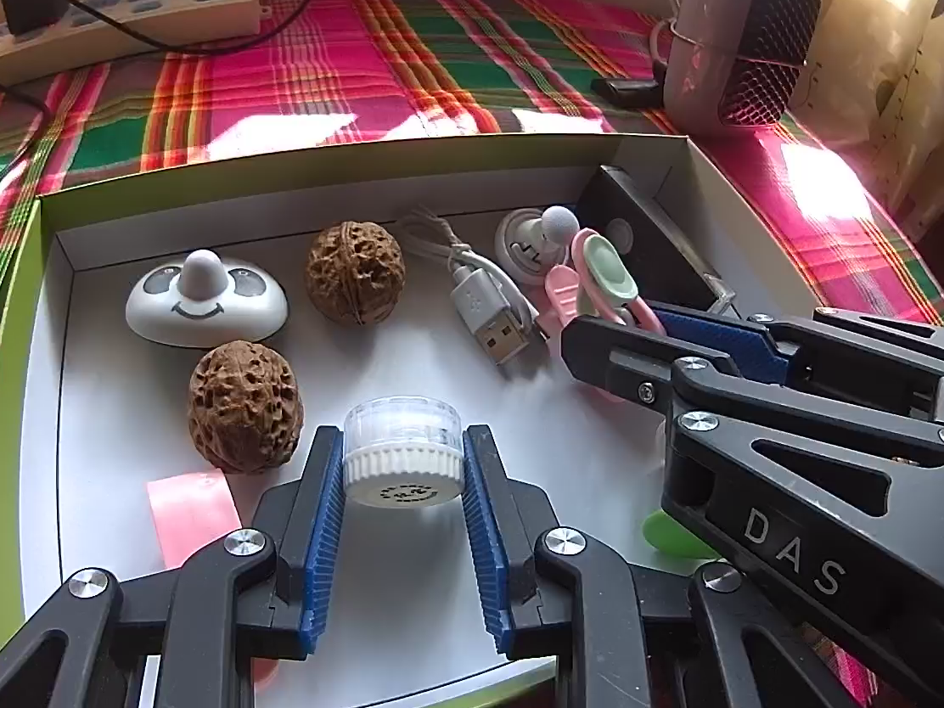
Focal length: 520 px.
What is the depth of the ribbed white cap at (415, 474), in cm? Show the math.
Physical span ~ 2.5 cm
Endpoints: (344, 474), (463, 474)
Span in pixels = 463 - 344 = 119 px
Distance = focal length * physical span / span in pixels = 520 * 2.5 / 119 = 10.9 cm
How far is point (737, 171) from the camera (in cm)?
25.2
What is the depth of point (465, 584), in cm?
11.2
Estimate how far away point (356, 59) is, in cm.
27.0
